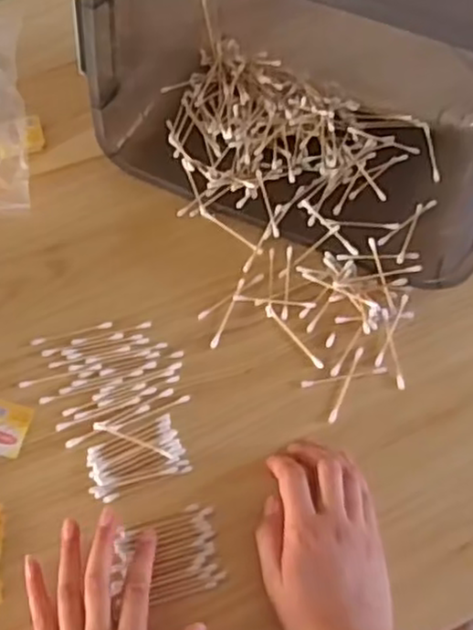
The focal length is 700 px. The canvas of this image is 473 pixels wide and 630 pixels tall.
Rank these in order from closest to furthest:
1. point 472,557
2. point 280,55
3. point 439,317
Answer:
1. point 472,557
2. point 439,317
3. point 280,55

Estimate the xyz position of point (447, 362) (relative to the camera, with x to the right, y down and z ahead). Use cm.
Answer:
(17.4, 3.8, 61.2)

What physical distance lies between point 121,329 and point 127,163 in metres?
0.17

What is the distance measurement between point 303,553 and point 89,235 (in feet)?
1.11

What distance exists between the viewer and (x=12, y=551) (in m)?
0.53

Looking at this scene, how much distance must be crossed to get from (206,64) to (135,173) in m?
0.16

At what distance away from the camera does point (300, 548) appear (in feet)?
1.65

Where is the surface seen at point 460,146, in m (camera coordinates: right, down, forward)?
(0.213, -0.164, 0.691)

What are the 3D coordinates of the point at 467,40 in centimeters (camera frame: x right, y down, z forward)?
(14.6, -17.7, 45.7)

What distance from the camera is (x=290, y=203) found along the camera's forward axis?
2.160ft

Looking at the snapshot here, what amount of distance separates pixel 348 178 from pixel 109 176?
0.757 feet

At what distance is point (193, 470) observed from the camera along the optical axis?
0.56m

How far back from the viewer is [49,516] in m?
0.54

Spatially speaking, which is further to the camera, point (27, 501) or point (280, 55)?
point (280, 55)

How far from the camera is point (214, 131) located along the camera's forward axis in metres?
0.68

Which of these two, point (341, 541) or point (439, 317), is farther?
point (439, 317)

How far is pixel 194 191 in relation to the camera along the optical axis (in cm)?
65.4

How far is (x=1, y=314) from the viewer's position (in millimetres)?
631

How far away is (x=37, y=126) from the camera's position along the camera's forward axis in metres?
0.68

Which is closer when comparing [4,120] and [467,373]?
[467,373]

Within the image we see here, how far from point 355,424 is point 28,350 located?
282 mm

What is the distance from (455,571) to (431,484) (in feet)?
0.20

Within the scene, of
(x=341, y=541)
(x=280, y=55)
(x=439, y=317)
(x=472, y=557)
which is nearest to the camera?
(x=341, y=541)
